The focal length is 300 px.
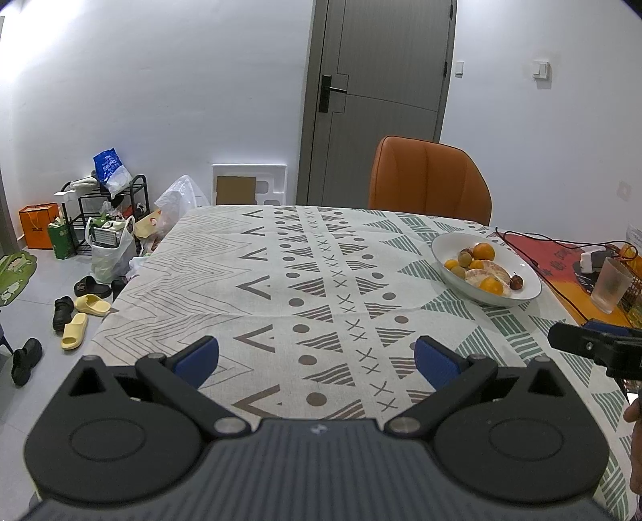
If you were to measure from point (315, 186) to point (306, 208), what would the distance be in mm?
1252

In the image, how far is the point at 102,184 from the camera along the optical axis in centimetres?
143.2

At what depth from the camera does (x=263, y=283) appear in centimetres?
38.2

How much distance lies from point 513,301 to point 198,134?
70.39 inches

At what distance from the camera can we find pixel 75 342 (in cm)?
101.2

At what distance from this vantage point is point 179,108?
4.786ft

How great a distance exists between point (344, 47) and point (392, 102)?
454mm

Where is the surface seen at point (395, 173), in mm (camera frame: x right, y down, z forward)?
(228, -283, 842)

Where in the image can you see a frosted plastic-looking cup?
(609, 284)

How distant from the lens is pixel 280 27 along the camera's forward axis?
1.28m

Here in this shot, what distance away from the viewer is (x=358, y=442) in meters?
0.05

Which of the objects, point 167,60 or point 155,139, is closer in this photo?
point 167,60

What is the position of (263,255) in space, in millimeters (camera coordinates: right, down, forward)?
(-84, -20, 451)

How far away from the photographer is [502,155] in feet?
3.81

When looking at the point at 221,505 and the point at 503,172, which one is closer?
the point at 221,505

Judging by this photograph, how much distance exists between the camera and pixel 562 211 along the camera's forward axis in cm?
84.0

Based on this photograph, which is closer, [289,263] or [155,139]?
[289,263]

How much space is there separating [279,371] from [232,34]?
1.81 m
